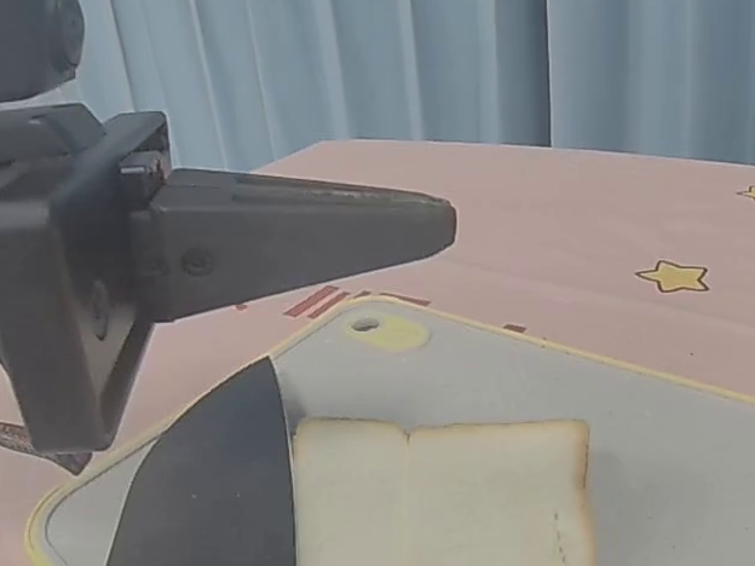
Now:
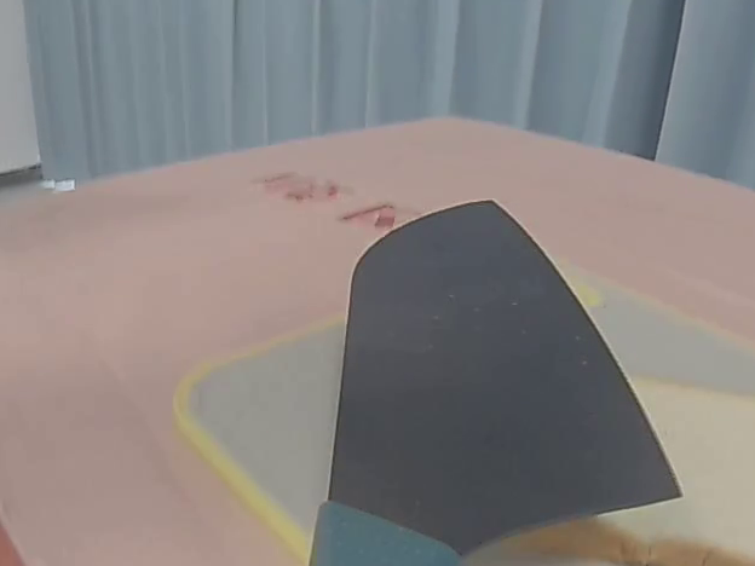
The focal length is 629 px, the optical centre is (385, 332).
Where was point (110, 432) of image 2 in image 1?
out of view
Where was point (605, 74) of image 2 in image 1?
[485, 53]
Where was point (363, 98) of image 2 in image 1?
[264, 121]
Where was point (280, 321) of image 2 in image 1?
[123, 425]
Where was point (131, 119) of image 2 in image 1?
hidden
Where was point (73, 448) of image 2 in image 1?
out of view
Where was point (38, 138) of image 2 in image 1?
out of view
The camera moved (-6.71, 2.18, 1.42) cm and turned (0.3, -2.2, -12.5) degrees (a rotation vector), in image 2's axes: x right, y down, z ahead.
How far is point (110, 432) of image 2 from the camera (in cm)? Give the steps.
Same point in image 1: out of view, so can't triangulate
Depth ≈ 18.2 cm
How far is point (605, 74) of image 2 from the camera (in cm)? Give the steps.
Same point in image 1: (485, 53)
Lens distortion: too large to triangulate
Depth ≈ 99.3 cm
